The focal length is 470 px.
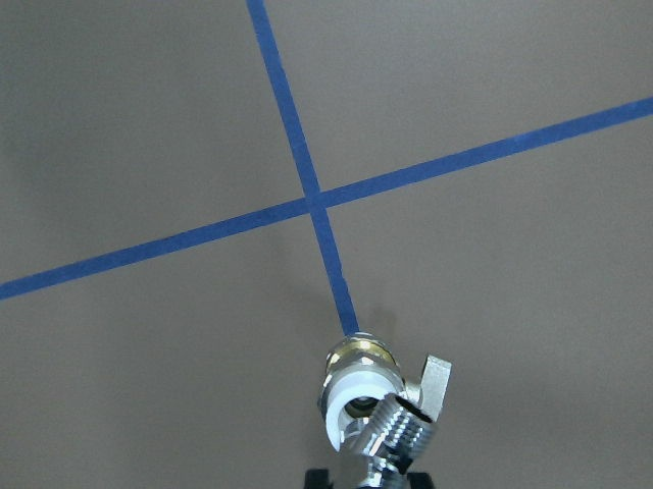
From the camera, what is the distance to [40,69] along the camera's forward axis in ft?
0.968

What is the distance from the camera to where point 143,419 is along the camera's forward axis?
302 millimetres

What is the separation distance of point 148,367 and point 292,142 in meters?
0.169

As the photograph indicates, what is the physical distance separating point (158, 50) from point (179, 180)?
0.266ft

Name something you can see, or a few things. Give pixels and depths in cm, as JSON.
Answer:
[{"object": "silvery-grey pipe", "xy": [394, 433], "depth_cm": 13.1}, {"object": "PPR valve", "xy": [356, 391], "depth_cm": 19.7}]

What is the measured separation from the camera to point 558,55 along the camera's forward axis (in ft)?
0.899

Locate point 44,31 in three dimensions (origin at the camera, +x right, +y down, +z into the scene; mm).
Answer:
(-177, -133, 294)

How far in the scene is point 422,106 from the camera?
28.1 centimetres

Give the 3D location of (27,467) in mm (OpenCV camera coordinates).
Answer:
(-198, 149, 309)

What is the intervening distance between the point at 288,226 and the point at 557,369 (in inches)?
7.25

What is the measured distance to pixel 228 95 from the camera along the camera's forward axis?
0.945 ft

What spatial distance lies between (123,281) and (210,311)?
2.31 inches

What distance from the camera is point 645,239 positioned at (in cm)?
27.6

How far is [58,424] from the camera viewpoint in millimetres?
306

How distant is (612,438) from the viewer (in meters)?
0.283
